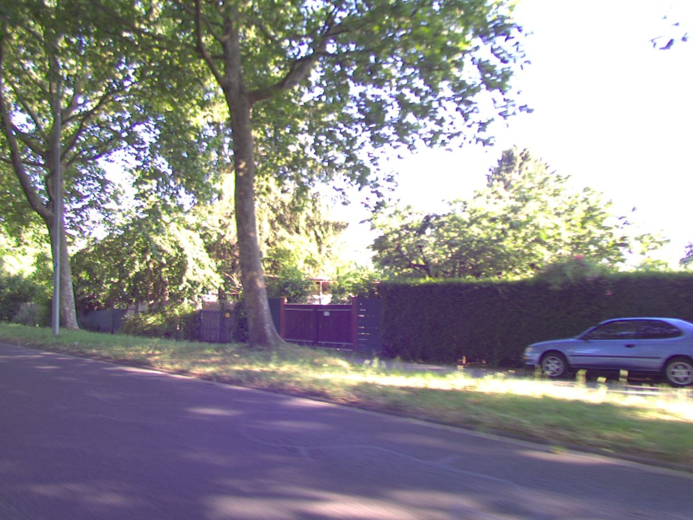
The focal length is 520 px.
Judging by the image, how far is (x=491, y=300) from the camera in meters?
14.5

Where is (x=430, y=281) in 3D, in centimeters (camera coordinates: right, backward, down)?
(317, -1947, 78)

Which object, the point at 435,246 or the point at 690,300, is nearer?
the point at 690,300

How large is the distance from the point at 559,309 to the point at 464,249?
4.05m

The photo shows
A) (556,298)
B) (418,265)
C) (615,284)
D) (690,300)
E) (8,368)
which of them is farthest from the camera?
(418,265)

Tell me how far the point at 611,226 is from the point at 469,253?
4.88m

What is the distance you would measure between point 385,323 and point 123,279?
16.5 metres

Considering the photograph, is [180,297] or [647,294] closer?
[647,294]

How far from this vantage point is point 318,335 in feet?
64.1

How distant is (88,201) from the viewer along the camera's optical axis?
23.3 meters

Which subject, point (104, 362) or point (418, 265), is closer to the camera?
point (104, 362)

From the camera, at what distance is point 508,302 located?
14.3 meters

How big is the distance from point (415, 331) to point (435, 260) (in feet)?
15.8

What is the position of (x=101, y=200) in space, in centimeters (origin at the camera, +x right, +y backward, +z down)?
(-992, -2156, -234)

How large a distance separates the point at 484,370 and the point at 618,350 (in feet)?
13.6

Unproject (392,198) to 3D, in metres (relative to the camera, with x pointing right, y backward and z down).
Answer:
(1.28, -14.33, -1.63)

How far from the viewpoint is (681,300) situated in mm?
11561

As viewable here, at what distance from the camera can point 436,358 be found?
1584cm

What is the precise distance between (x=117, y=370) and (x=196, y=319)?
14692 mm

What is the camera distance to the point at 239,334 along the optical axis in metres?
22.1

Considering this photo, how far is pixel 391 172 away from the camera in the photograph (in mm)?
15179

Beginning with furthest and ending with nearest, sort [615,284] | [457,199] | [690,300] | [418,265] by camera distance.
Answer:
1. [418,265]
2. [457,199]
3. [615,284]
4. [690,300]

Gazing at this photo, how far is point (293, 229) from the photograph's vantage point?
25.4 m
